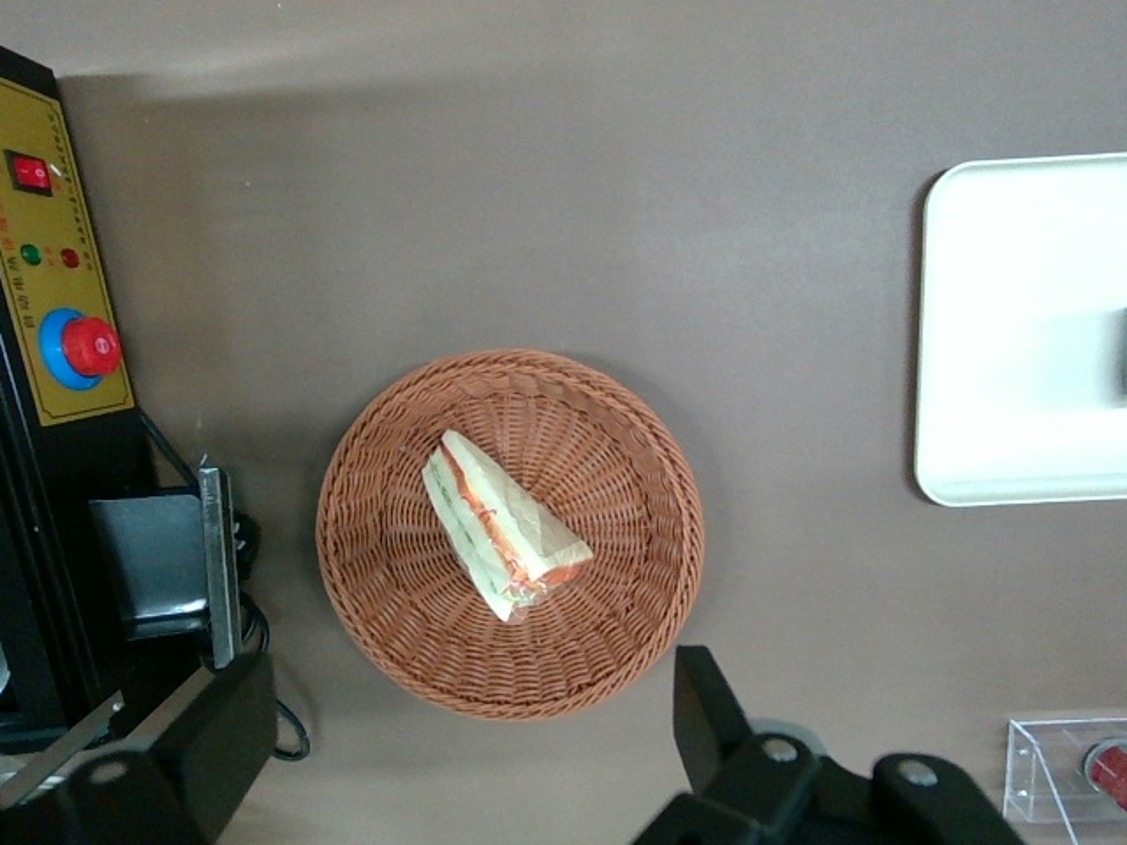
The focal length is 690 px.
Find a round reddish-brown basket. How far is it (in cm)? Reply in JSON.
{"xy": [379, 601], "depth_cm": 55.1}
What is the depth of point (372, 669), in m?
0.600
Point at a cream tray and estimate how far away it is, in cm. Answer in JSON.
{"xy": [1004, 352], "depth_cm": 53.6}
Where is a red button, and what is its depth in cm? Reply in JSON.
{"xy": [80, 347], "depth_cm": 48.1}
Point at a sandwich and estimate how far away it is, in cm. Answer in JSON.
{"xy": [500, 529], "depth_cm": 46.4}
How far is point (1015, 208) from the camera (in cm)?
51.6
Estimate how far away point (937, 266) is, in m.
0.525
